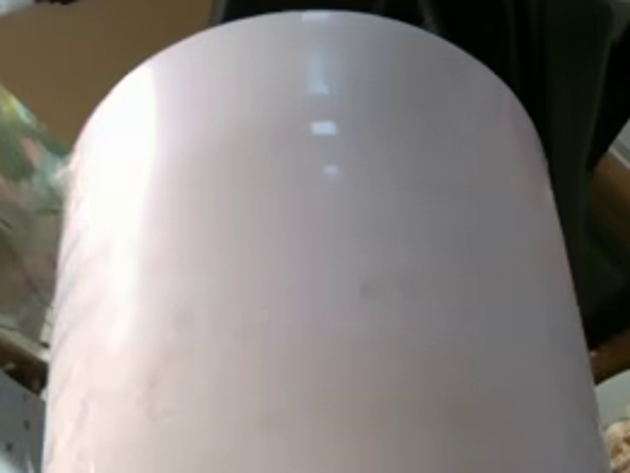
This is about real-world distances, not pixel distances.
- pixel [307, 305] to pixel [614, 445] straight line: 412 mm
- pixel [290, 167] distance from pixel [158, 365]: 26 mm
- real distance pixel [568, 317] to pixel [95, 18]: 759 mm
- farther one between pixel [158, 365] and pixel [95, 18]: pixel [95, 18]
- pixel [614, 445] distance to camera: 437 mm
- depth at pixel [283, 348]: 75 mm
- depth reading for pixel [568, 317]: 92 mm
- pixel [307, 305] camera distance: 78 mm
